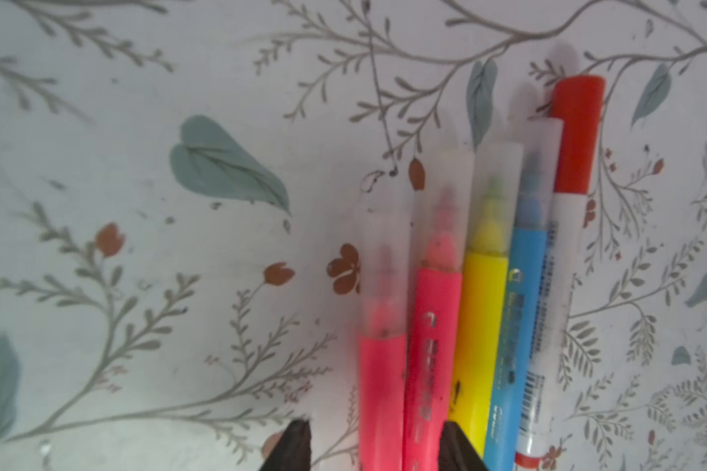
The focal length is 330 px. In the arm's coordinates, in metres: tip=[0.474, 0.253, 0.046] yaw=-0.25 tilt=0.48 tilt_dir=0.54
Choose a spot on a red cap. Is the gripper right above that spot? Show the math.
Red cap: pixel (577, 135)
Spot straight below the gripper: (356, 413)
Offset right in the image ≈ 0.080 m
Offset up in the image ≈ 0.086 m
Image right, in the arm's axes = (cos(yaw), sin(yaw)) = (cos(-0.25), sin(-0.25)) = (0.969, -0.247)
Image up, in the arm's axes = (-sin(yaw), cos(yaw)) = (0.247, 0.969)
Move = offset right * image right + offset up * image up = 0.080 * (0.969, -0.247) + 0.086 * (0.247, 0.969) = (0.099, 0.064) m
New position = tip + move = (0.474, 0.253) + (0.099, 0.064) = (0.573, 0.317) m
Length of the move = sqrt(0.099^2 + 0.064^2) = 0.118 m
Lined up (within 0.02 m)? 0.118 >= 0.02, so no
